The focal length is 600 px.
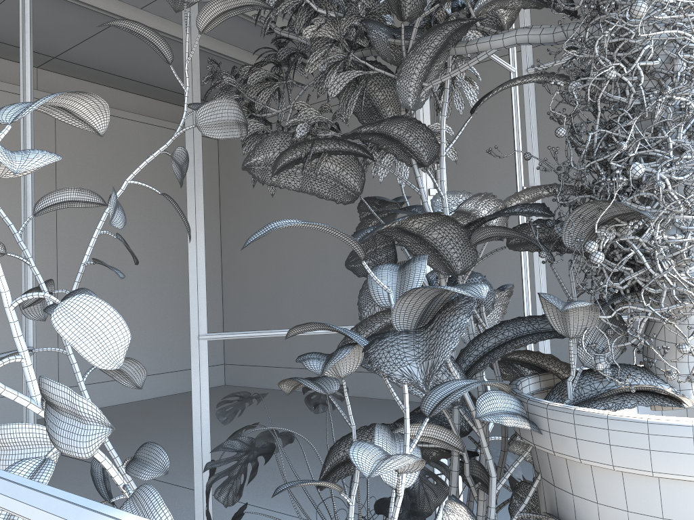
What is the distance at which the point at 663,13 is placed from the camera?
1.00 m

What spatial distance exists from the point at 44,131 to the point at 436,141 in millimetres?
7143

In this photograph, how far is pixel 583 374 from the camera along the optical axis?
104 cm

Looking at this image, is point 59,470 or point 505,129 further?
point 505,129

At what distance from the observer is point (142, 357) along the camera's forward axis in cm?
802

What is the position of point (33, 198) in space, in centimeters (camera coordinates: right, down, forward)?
(-84, -17, 162)

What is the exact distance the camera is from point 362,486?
4.00 m

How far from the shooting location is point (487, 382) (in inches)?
32.9

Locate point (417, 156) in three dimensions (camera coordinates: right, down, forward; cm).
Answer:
(16, -23, 133)

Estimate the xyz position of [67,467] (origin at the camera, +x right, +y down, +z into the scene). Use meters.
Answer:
(-2.22, 1.65, 4.78)

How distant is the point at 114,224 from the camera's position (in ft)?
3.18

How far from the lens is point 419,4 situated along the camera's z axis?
1242 millimetres

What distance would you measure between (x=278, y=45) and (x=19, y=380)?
6.47 meters

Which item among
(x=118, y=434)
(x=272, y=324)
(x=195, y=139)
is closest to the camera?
(x=195, y=139)

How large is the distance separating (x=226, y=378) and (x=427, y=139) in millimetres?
8288

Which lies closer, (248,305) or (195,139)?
(195,139)

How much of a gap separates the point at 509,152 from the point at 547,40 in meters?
5.43

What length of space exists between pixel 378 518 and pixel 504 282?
3.53 metres

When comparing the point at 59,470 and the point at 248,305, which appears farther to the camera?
the point at 248,305

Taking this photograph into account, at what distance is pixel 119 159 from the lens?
7.95m

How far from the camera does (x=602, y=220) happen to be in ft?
3.12

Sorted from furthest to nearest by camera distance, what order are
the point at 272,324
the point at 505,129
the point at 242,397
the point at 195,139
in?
the point at 272,324 → the point at 505,129 → the point at 242,397 → the point at 195,139

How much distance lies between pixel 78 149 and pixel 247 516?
5649 millimetres
